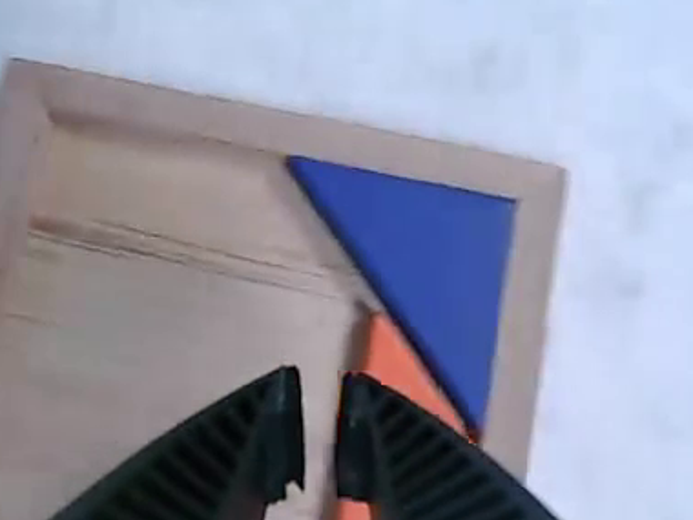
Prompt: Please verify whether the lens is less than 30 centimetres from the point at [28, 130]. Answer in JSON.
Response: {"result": true}

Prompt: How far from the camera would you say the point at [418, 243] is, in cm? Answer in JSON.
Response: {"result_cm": 17.0}

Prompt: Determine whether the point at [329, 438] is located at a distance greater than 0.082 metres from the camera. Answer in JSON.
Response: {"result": true}

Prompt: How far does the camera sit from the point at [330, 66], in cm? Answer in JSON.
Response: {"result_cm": 17.9}

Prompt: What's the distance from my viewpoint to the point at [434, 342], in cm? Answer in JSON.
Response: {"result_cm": 16.7}

